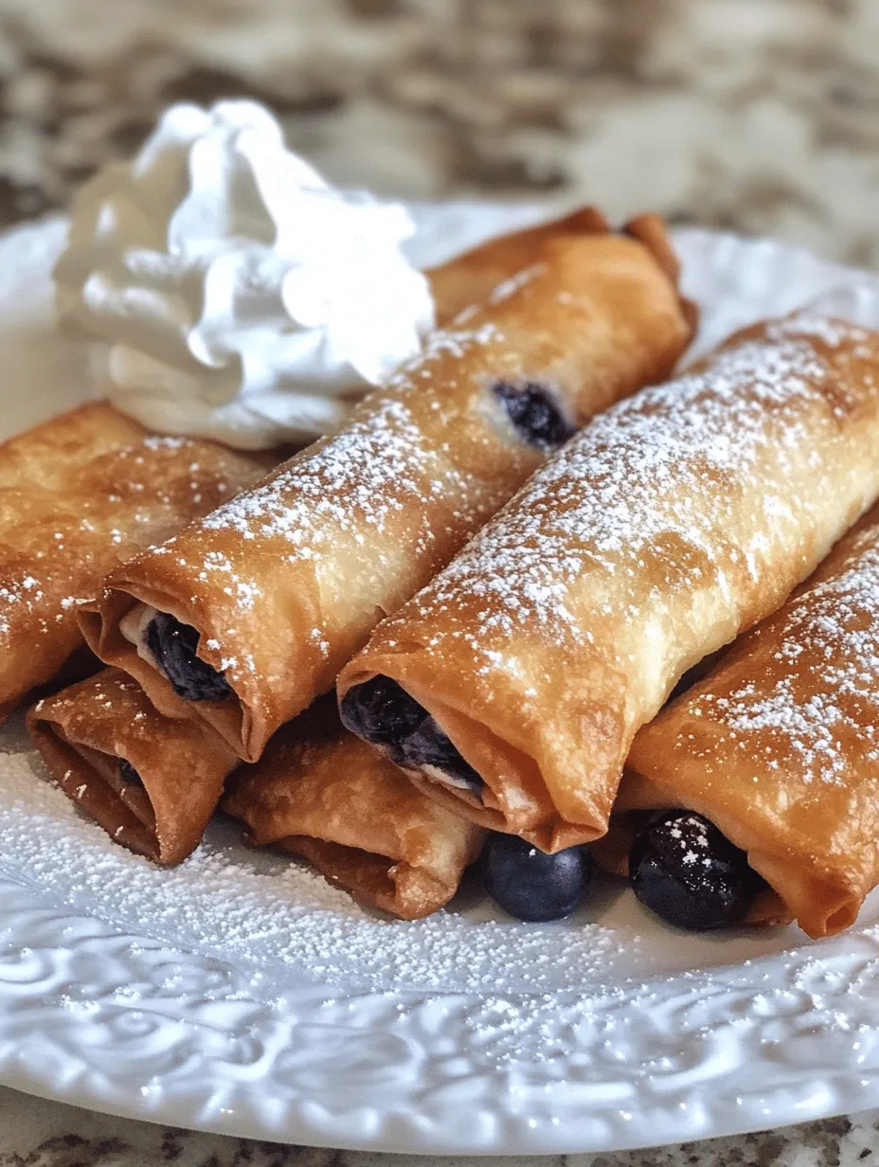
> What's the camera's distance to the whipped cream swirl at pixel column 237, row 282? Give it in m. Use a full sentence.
The z-distance from the camera to the whipped cream swirl at pixel column 237, row 282 is 0.318 metres.
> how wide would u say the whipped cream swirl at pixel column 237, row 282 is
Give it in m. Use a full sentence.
The true width of the whipped cream swirl at pixel column 237, row 282 is 0.054 metres.
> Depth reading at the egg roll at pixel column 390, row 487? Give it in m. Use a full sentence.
The z-distance from the camera to the egg roll at pixel column 390, row 487 is 0.286 metres.
